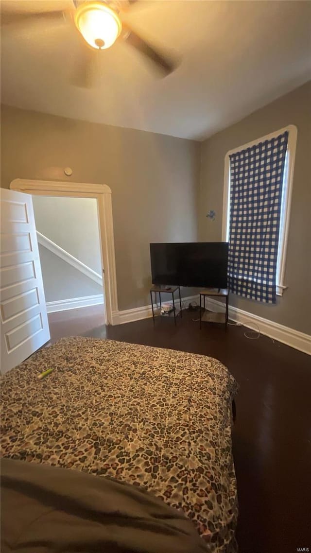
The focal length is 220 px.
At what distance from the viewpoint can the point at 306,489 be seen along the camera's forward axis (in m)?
1.27

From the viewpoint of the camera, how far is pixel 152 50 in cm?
162

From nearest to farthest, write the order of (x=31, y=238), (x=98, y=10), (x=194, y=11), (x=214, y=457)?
1. (x=214, y=457)
2. (x=98, y=10)
3. (x=194, y=11)
4. (x=31, y=238)

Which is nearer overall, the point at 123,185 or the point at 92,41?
the point at 92,41

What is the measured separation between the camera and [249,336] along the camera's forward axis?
298 centimetres

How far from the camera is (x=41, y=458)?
851 mm

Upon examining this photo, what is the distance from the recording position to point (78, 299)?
451 centimetres

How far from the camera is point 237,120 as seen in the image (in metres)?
2.99

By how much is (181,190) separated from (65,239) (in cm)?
241

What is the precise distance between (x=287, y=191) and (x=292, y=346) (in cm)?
184

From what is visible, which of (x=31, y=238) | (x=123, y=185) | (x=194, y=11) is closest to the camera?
(x=194, y=11)

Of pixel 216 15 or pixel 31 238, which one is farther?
pixel 31 238

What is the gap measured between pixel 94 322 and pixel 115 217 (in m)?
1.74

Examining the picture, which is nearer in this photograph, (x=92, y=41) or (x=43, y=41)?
(x=92, y=41)

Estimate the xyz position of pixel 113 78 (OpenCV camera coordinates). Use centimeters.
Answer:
(-39, -184, 205)

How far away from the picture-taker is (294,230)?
2537mm

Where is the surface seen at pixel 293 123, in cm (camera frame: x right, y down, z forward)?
(151, -167, 241)

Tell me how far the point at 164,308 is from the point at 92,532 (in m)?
3.04

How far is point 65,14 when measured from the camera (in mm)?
1423

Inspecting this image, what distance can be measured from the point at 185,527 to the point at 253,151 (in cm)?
343

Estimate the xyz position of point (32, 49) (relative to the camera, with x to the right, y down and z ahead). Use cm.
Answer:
(-96, -177, 171)

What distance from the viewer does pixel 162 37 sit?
167 cm

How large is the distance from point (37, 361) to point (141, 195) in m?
2.69
